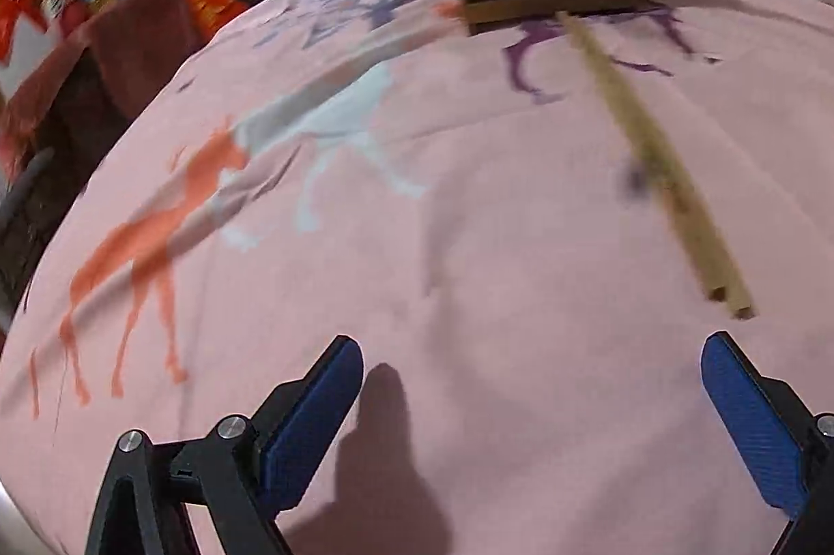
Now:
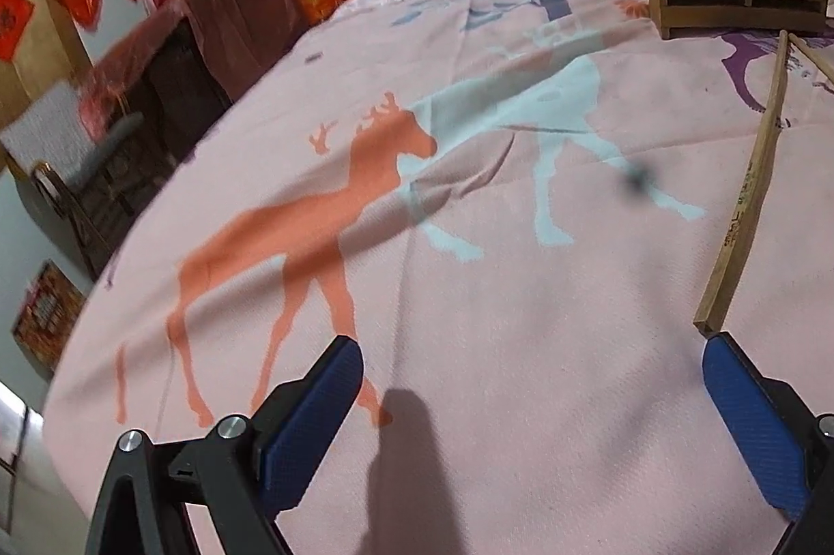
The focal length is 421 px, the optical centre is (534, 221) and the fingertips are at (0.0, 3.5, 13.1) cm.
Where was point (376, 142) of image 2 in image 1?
[205, 160]
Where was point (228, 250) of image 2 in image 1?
[102, 263]
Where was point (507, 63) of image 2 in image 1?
[315, 76]
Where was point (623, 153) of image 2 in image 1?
[382, 146]
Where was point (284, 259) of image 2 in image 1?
[132, 265]
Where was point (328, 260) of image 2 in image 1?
[160, 262]
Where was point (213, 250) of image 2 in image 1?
[92, 265]
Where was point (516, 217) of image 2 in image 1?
[286, 212]
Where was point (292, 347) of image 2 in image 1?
[138, 334]
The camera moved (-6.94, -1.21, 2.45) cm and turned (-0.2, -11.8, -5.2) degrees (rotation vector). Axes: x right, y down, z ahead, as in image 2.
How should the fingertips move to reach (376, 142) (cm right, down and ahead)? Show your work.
In image 1: (205, 160)
Lens distortion: too large to triangulate
Estimated depth ≈ 21.4 cm
Right of the camera ≈ -8.5 cm
Down from the camera ≈ -4.3 cm
From the fingertips = (right, down, depth) - fingertips = (-8.5, -4.3, 21.4) - (0.0, 3.5, 13.1) = (-8.5, -7.8, 8.3) cm
Between the fingers? no
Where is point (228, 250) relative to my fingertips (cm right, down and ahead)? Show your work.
In image 1: (102, 263)
Lens distortion: too large to triangulate
Estimated depth ≈ 17.7 cm
Right of the camera ≈ -15.9 cm
Down from the camera ≈ 1.5 cm
From the fingertips = (right, down, depth) - fingertips = (-15.9, 1.5, 17.7) - (0.0, 3.5, 13.1) = (-15.9, -2.0, 4.6) cm
Between the fingers? no
